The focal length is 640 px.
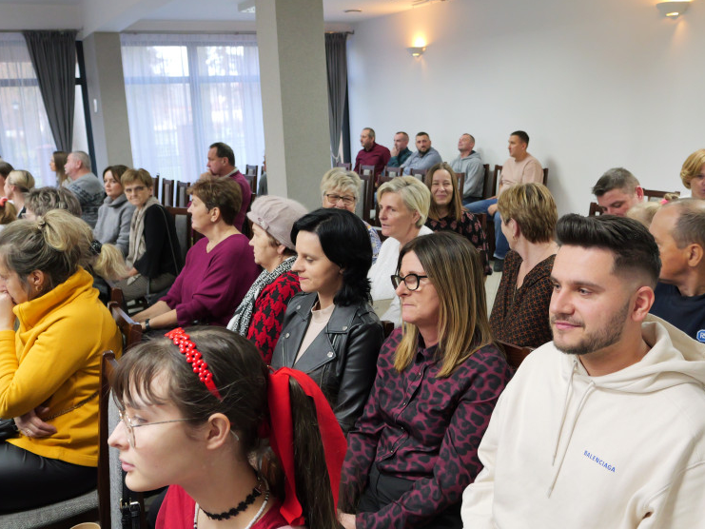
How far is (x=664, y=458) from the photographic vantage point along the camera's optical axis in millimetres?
1047

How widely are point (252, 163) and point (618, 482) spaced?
10.4 m

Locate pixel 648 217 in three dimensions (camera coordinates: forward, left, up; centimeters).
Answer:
(254, -121, 19)

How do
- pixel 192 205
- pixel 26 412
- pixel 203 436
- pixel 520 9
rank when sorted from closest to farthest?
pixel 203 436, pixel 26 412, pixel 192 205, pixel 520 9

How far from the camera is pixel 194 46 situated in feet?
33.8

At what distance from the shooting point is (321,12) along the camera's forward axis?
397 cm

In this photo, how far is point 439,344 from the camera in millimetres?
1573

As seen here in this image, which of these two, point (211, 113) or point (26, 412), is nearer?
point (26, 412)

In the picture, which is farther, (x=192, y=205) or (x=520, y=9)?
(x=520, y=9)

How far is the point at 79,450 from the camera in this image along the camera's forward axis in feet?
6.08

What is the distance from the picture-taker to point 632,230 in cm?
117

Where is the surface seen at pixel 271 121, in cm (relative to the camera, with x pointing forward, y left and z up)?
(401, 49, 88)

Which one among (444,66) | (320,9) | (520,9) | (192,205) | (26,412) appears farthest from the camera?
(444,66)

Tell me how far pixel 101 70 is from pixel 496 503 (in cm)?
874

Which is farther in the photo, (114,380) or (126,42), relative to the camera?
(126,42)

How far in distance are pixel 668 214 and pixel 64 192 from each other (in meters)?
3.16

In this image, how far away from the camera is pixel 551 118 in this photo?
7273 mm

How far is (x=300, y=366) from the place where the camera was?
75.8 inches

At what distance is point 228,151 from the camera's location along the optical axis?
19.3 ft

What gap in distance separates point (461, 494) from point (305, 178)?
2.85 m

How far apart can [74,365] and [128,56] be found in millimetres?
9210

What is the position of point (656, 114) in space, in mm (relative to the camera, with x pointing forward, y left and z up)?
(6065, -2972, 1463)

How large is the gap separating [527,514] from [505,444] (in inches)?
5.5
